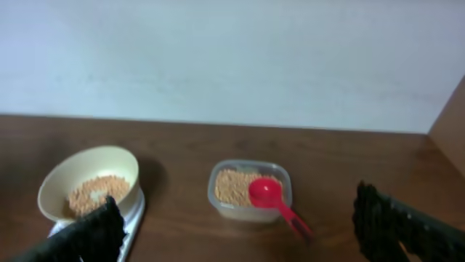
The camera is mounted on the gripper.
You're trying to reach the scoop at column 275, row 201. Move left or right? I'd say right.
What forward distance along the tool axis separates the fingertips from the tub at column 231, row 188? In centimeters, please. Roughly 31.5 cm ahead of the tips.
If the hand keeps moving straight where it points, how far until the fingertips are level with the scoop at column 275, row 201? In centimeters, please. Looks like 26.7 cm.
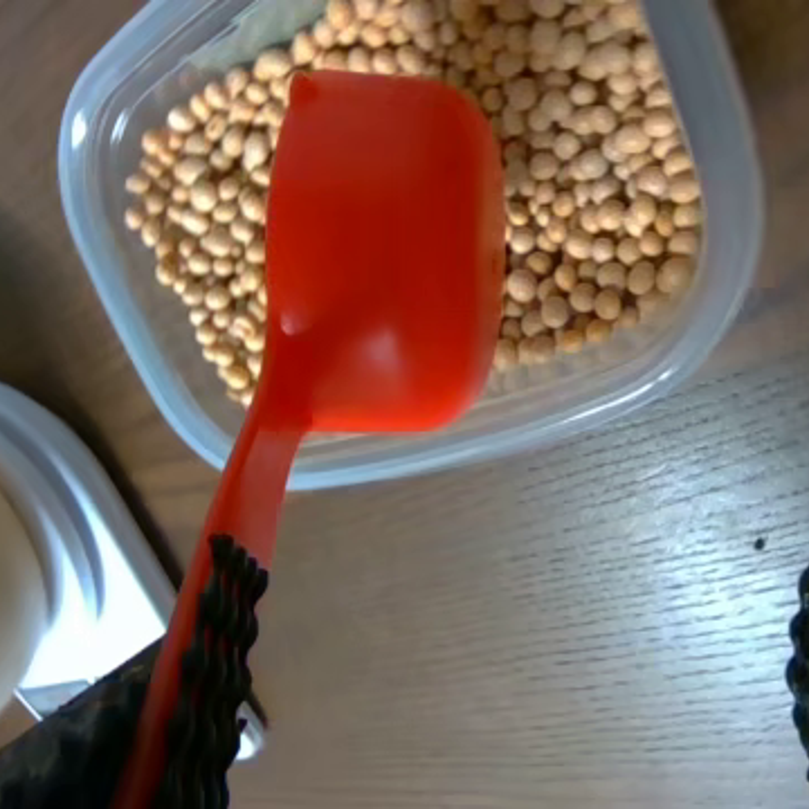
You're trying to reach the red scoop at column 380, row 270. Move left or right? I'd say left.
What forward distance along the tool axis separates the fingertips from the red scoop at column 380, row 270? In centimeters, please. Roughly 5.4 cm ahead of the tips.
